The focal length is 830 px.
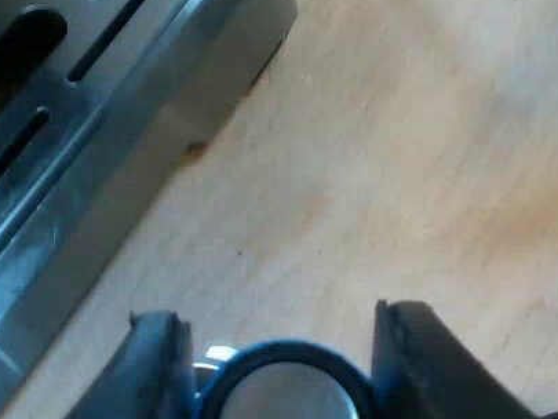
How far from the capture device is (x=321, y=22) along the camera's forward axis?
35.6cm

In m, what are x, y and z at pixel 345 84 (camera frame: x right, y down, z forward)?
(0.027, -0.051, 0.341)

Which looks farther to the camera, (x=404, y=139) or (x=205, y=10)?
(x=404, y=139)

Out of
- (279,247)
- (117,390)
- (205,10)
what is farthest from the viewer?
(279,247)

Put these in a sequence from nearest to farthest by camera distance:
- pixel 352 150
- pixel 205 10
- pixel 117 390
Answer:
pixel 117 390
pixel 205 10
pixel 352 150

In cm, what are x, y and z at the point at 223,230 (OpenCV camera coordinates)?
(-2.0, 0.8, 30.8)

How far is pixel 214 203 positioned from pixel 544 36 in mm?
161

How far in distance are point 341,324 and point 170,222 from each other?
73mm

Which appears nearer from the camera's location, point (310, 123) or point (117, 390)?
point (117, 390)

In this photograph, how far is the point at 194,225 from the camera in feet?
1.012

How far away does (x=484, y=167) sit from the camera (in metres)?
0.326

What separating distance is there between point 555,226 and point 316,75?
0.363 feet

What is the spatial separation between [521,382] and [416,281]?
48mm

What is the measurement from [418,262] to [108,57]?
13.2 cm

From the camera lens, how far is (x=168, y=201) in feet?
1.025

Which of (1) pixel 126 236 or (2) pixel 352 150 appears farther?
(2) pixel 352 150

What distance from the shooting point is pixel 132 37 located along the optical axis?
0.904 ft

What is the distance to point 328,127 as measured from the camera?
0.331 meters

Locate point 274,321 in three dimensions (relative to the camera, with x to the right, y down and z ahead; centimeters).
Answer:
(-0.1, 3.9, 29.3)

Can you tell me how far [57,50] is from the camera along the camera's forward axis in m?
0.272

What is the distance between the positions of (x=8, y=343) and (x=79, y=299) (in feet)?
0.174

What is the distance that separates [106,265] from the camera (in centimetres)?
29.9

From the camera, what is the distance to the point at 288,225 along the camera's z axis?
1.018 ft
